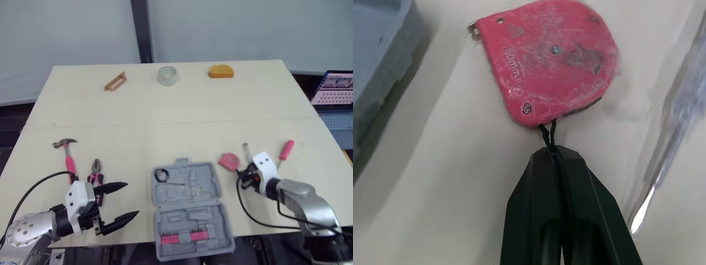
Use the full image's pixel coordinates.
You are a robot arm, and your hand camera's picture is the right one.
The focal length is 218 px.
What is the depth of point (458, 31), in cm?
11.9
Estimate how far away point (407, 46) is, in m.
0.102
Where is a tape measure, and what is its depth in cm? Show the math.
Position in the image: (551, 55)
Edge pixels: (495, 81), (607, 27)
Size in the image = √((607 − 495)² + (81 − 27)²) = 124 px
Physical size ≈ 5.9 cm
Depth = focal length × physical size / size in the image = 218 × 5.9 / 124 = 10.4 cm
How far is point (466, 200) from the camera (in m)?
0.097
